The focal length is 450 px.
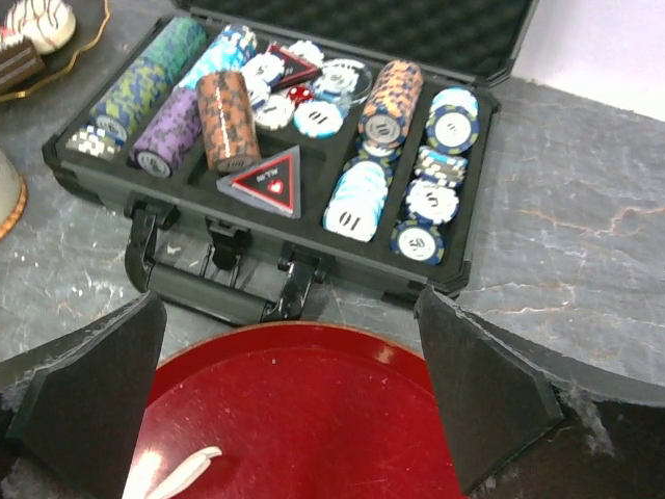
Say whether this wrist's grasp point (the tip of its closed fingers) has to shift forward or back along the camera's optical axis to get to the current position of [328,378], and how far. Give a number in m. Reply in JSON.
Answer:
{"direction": "forward", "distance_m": 0.160}

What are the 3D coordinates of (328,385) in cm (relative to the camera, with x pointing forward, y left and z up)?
(30.6, 0.3, -9.2)

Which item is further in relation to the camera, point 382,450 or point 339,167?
point 339,167

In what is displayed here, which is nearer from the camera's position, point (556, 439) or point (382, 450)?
point (556, 439)

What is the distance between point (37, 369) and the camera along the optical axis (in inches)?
3.07

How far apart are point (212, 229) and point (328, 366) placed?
4.90 inches

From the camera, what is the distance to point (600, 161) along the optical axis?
1.469 feet

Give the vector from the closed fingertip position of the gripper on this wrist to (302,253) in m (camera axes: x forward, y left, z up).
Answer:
(0.158, 0.006, 0.015)

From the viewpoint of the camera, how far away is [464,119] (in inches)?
14.72

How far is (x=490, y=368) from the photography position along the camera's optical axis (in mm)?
98

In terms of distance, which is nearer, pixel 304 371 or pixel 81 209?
pixel 304 371

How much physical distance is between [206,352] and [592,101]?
46.7 centimetres

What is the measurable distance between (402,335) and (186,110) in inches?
9.35

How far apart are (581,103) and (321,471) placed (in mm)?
449

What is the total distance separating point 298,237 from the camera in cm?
30.8

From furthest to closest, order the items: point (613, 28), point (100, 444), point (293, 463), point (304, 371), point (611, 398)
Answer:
point (613, 28) > point (304, 371) > point (293, 463) > point (100, 444) > point (611, 398)

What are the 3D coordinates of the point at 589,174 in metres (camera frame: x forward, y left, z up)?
(0.438, -0.239, 0.070)

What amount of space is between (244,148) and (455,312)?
239mm

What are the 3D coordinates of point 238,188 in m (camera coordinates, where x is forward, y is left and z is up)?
(0.330, 0.070, 0.045)

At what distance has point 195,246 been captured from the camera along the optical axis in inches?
13.91

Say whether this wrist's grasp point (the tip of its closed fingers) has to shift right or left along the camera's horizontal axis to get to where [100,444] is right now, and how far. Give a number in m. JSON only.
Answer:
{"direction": "left", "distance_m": 0.038}

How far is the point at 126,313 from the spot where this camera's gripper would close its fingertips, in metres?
0.053

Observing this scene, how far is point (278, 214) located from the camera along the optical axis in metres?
0.316

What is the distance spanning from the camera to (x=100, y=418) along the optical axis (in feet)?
0.314

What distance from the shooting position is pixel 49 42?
43.5cm

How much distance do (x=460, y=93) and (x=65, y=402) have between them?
387 mm

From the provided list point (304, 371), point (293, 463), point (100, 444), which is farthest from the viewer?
point (304, 371)
